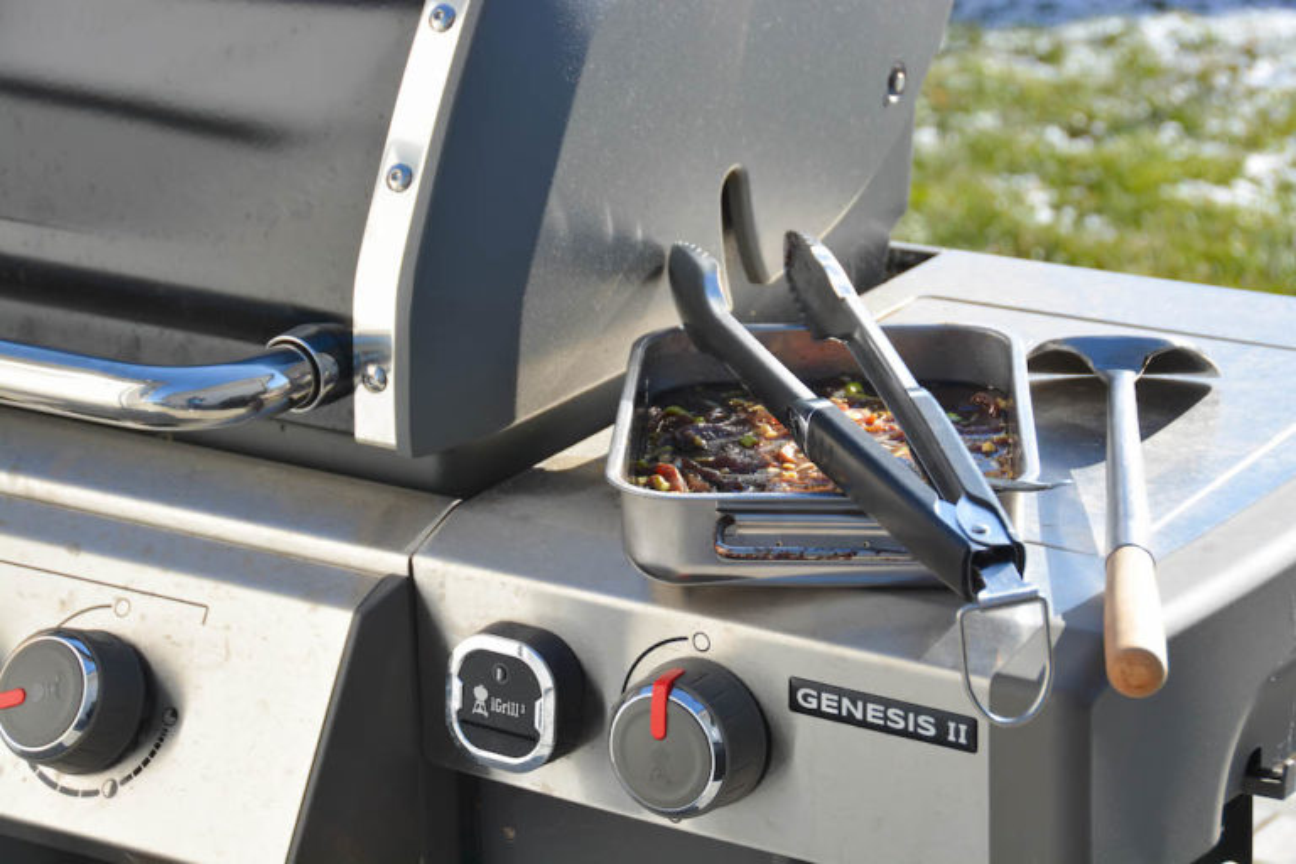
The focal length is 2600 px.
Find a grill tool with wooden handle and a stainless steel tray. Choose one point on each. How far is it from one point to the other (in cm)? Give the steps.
Grill tool with wooden handle: at (1126, 495), depth ≈ 137.9 cm
Stainless steel tray: at (792, 517), depth ≈ 130.9 cm
Gap in the image plane ≈ 18.1 cm
Depth gap = 137.9 - 130.9 = 7.0 cm
Total distance = √(gap in the image plane² + depth gap²) = √(18.1² + 7.0²) = 19.4 cm
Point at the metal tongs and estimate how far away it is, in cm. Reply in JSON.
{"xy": [854, 454], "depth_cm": 128.7}
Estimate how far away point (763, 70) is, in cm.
159.9
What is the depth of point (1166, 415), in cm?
156.6
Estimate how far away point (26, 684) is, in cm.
143.2
